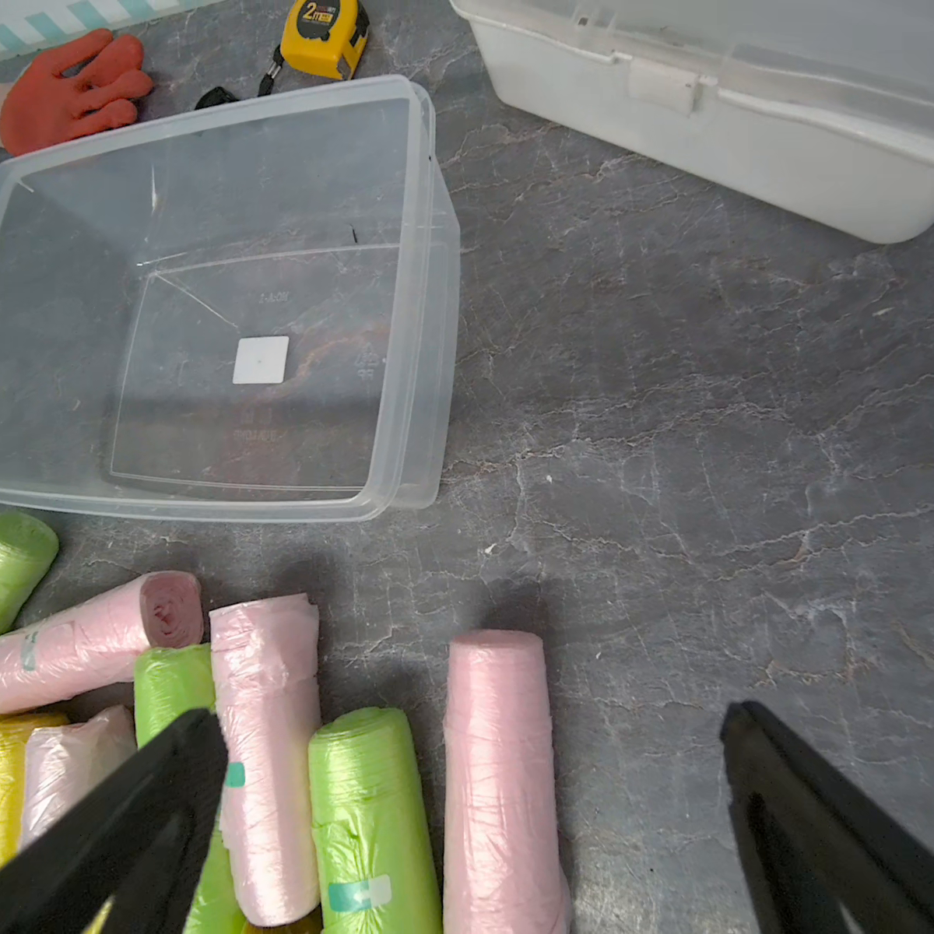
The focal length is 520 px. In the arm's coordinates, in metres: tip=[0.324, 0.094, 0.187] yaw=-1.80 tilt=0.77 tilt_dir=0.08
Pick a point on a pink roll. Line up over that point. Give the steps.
Pink roll: at (71, 653)
Going straight down, the gripper lands at: (573, 655)
Offset right in the picture ≈ -0.278 m
Offset up in the picture ≈ -0.004 m
Picture right, in the arm's axes = (cos(yaw), sin(yaw)) = (cos(-1.80), sin(-1.80)) = (-0.227, -0.974)
Picture up, in the arm's axes = (-sin(yaw), cos(yaw)) = (0.974, -0.227)
Move = offset right * picture right + offset up * picture up = -0.278 * (-0.227, -0.974) + (-0.004) * (0.974, -0.227) = (0.059, 0.272) m
Target = tip + move = (0.324, 0.094) + (0.059, 0.272) = (0.383, 0.366) m
Distance to move = sqrt(0.059^2 + 0.272^2) = 0.278 m
Already lined up (within 0.02 m)? 0.278 >= 0.02, so no
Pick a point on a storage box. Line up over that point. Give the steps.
Storage box: at (201, 342)
Going straight down, the gripper lands at: (573, 655)
Offset right in the picture ≈ -0.255 m
Offset up in the picture ≈ 0.192 m
Picture right, in the arm's axes = (cos(yaw), sin(yaw)) = (cos(-1.80), sin(-1.80)) = (-0.227, -0.974)
Picture up, in the arm's axes = (-sin(yaw), cos(yaw)) = (0.974, -0.227)
Move = offset right * picture right + offset up * picture up = -0.255 * (-0.227, -0.974) + 0.192 * (0.974, -0.227) = (0.245, 0.205) m
Target = tip + move = (0.324, 0.094) + (0.245, 0.205) = (0.569, 0.299) m
Distance to move = sqrt(0.245^2 + 0.205^2) = 0.319 m
Already lined up (within 0.02 m)? 0.319 >= 0.02, so no
